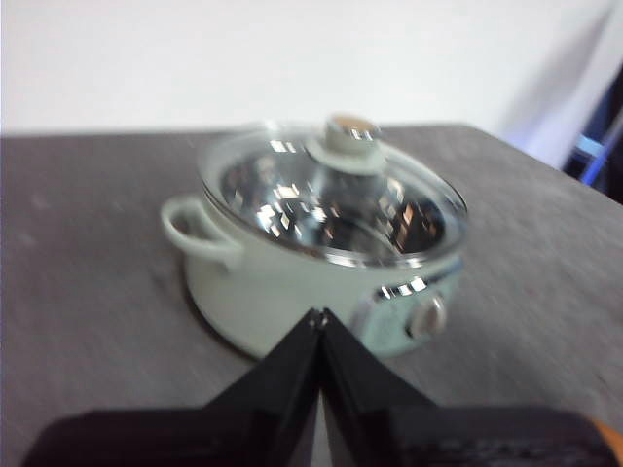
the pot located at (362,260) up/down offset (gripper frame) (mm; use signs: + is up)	-51
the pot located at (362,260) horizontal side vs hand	right
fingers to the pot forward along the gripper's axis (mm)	161
